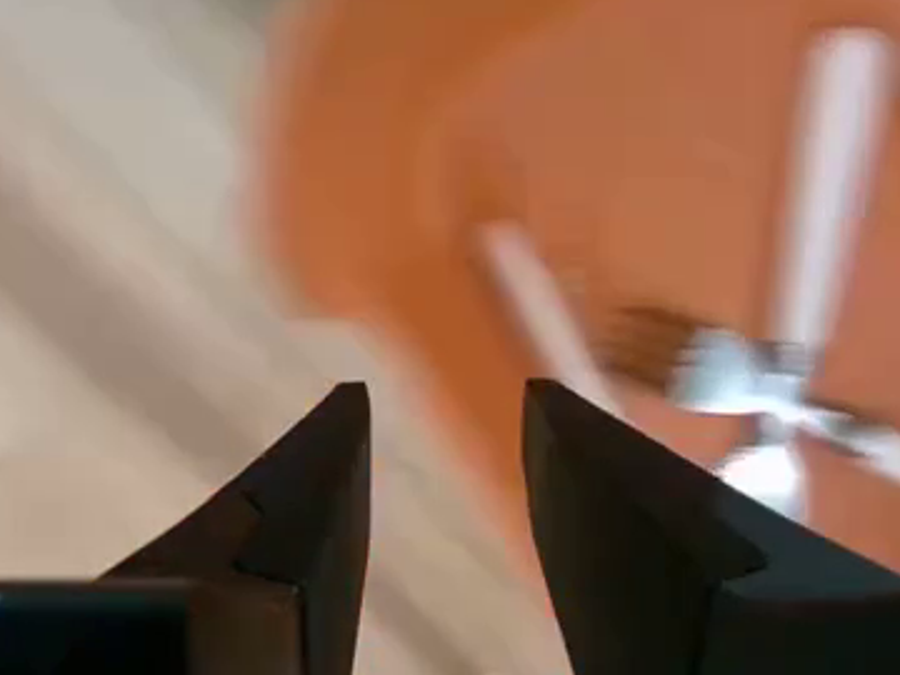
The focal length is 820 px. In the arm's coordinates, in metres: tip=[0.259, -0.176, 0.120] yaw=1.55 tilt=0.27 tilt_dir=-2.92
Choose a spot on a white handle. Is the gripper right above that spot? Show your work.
White handle: at (848, 58)
Where the gripper would land: (444, 303)
Error right in the image ~ 0.108 m
Error up in the image ~ 0.065 m
Image right, in the arm's axes = (cos(yaw), sin(yaw)) = (cos(1.55), sin(1.55)) = (0.021, 1.000)
Image up, in the arm's axes = (-sin(yaw), cos(yaw)) = (-1.000, 0.021)
Move = error right * image right + error up * image up = 0.108 * (0.021, 1.000) + 0.065 * (-1.000, 0.021) = (-0.063, 0.109) m
Target = tip + move = (0.259, -0.176) + (-0.063, 0.109) = (0.196, -0.067) m
Length of the move = sqrt((-0.063)**2 + 0.109**2) = 0.126 m
Lined up (within 0.02 m)? 0.126 >= 0.02, so no
